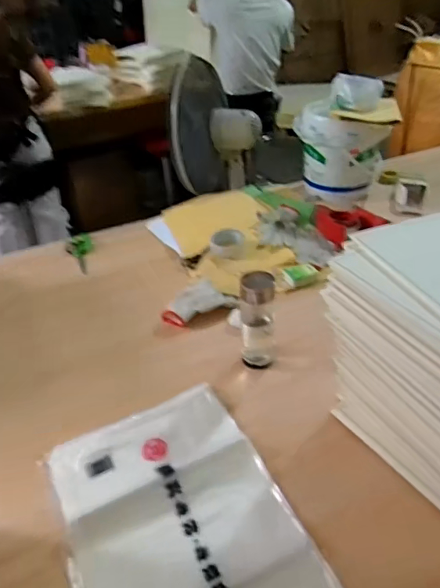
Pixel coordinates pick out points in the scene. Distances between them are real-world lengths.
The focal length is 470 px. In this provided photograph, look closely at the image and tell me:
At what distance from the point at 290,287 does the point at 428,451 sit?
1.749ft

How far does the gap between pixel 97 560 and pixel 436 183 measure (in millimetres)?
1494

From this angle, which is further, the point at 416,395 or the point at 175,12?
the point at 175,12

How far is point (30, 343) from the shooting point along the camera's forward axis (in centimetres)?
116.6

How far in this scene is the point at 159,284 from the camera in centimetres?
119.0

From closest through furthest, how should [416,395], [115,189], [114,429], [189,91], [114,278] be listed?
[416,395]
[114,429]
[114,278]
[189,91]
[115,189]

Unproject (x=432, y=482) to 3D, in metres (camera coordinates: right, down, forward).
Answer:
(0.294, 0.260, 0.650)

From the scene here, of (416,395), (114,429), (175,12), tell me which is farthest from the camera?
(175,12)

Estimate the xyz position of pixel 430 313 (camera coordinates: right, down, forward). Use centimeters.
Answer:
(24.7, 2.3, 55.0)

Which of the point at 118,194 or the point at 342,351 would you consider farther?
the point at 118,194

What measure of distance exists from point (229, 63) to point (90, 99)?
72.5cm

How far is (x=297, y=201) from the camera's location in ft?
4.740

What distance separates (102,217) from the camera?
9.382 feet

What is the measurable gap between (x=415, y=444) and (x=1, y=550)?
0.575m

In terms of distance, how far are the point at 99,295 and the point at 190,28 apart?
1853 millimetres

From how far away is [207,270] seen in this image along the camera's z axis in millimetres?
1160

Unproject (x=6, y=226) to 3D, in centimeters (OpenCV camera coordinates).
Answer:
(-105.4, -33.1, 232.4)

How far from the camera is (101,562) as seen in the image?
0.625 m

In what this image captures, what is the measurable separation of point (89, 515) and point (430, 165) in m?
1.513

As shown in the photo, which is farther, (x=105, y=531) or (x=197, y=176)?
(x=197, y=176)

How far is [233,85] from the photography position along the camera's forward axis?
2407 mm

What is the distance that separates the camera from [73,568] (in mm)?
617

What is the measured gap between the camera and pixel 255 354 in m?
0.913
